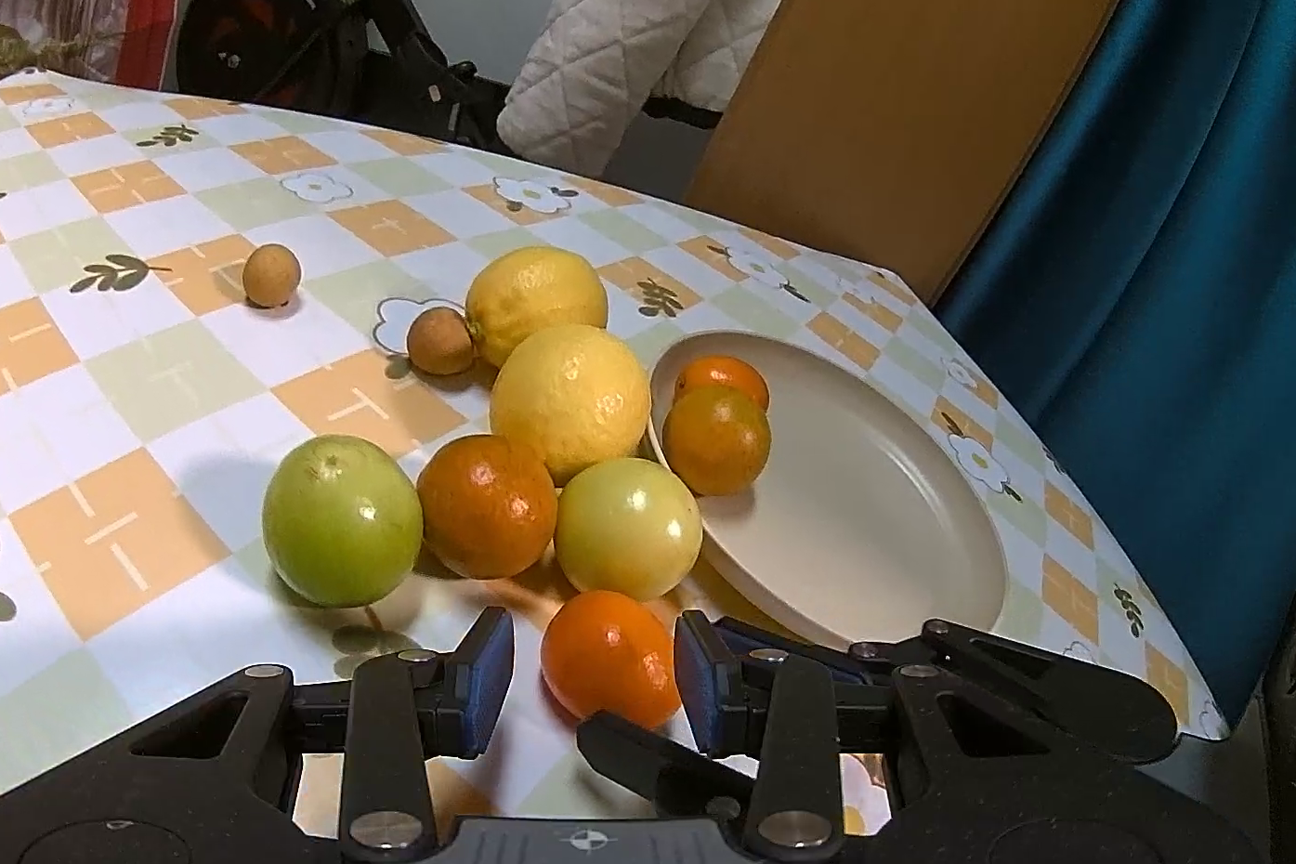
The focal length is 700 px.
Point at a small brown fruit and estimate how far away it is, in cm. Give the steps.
Position in the image: (438, 342)
Endpoints: (407, 348), (469, 335)
Apparent size = sqrt((469 - 407)^2 + (348 - 335)^2) = 63 px
Physical size: about 2.5 cm
Depth = focal length * physical size / apparent size = 700 * 2.5 / 63 = 27.8 cm
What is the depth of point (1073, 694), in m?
0.146
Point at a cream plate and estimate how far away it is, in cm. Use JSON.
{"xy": [862, 535], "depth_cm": 30.5}
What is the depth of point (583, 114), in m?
0.802
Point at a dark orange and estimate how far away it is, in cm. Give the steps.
Position in the image: (707, 372)
Endpoints: (679, 375), (766, 386)
Apparent size = sqrt((766 - 679)^2 + (386 - 375)^2) = 88 px
Physical size: about 4.0 cm
Depth = focal length * physical size / apparent size = 700 * 4.0 / 88 = 31.8 cm
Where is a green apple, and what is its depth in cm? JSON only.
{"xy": [340, 514], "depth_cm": 16.7}
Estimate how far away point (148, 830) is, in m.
0.052
